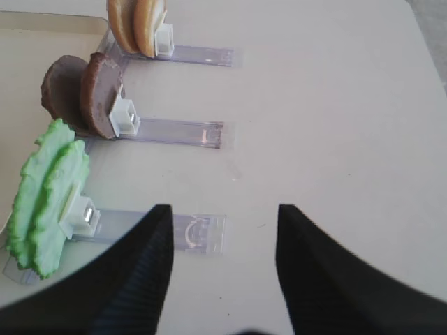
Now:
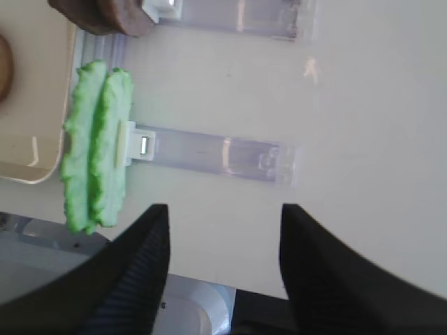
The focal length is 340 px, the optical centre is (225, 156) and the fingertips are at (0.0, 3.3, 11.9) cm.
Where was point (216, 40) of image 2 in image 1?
[161, 148]
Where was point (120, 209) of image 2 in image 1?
[55, 270]
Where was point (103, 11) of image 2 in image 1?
[81, 105]
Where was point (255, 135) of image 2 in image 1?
[189, 211]
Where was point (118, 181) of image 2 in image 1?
[57, 244]
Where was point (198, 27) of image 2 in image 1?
[149, 141]
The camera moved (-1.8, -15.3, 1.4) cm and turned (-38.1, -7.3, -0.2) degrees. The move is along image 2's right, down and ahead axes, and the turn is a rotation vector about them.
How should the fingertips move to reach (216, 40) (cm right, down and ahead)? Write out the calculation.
Same point in image 1: (161, 148)
Lens distortion: small
With the camera's turn undone = (161, 148) rotated by (38.1, 7.3, 0.2) degrees = (195, -121)
Parallax in y = -121 − 40 = -161 px
Pixels from centre = -121 − 156 = -277 px
Depth = (focal length × move down − pixels from centre × move ahead) / parallax = (340 × (-15.3) − (-277) × 1.4) / (-161) = (-5202 − (-387.8)) / (-161) = -4814.2 / (-161) = 29.9 cm
Right of the camera = (x − centre x) × depth / focal length = (216 − 225) × 29.9 / 340 = -0.8 cm
Down from the camera = (y − centre y) × depth / focal length = (40 − 156) × 29.9 / 340 = -10.2 cm
From the fingertips = (right, down, depth) − fingertips = (-0.8, -10.2, 29.9) − (0.0, 3.3, 11.9) = (-0.8, -13.5, 18.0) cm
Between the fingers? no
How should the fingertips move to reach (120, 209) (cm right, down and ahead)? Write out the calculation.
Same point in image 1: (55, 270)
Lens distortion: small
With the camera's turn undone = (55, 270) rotated by (38.1, 7.3, 0.2) degrees = (106, 34)
Parallax in y = 34 − 209 = -175 px
Pixels from centre = 34 − 156 = -122 px
Depth = (focal length × move down − pixels from centre × move ahead) / parallax = (340 × (-15.3) − (-122) × 1.4) / (-175) = (-5202 − (-170.8)) / (-175) = -5031.2 / (-175) = 28.7 cm
Right of the camera = (x − centre x) × depth / focal length = (120 − 225) × 28.7 / 340 = -8.9 cm
Down from the camera = (y − centre y) × depth / focal length = (209 − 156) × 28.7 / 340 = 4.5 cm
From the fingertips = (right, down, depth) − fingertips = (-8.9, 4.5, 28.7) − (0.0, 3.3, 11.9) = (-8.9, 1.2, 16.8) cm
Between the fingers? no
